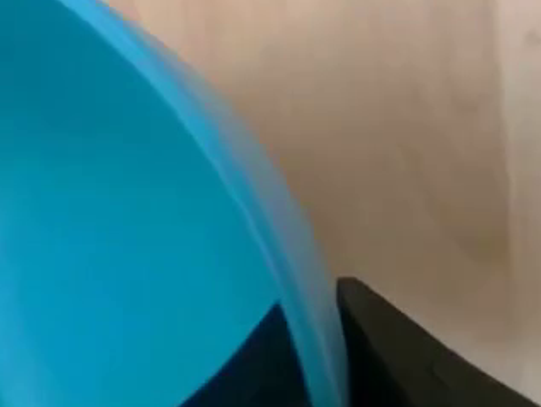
Operator: Find the depth of the spot at pixel (152, 320). Use centimeters. Leave out the unit.
Robot: 13.3
Operator: So how far away from us is the bowl at (106, 257) in this picture, in centimeters? Leave out the unit.
Robot: 13.4
Operator: Distance from the spot at pixel (359, 192) to the bowl at (106, 257), in centimeters? Leave out the unit.
Robot: 6.4
